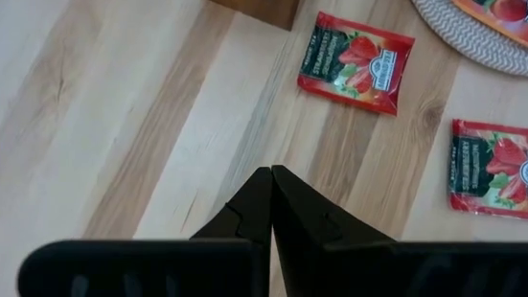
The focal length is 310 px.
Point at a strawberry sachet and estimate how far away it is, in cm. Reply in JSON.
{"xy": [355, 57], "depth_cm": 23.1}
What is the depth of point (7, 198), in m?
0.23
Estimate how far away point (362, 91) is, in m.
0.23
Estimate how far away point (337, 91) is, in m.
0.23
